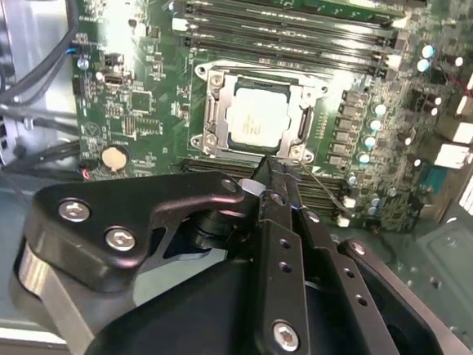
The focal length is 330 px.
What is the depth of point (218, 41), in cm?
22.9
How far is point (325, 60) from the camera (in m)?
0.24
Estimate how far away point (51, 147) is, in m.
0.28
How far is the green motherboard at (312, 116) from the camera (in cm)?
25.8
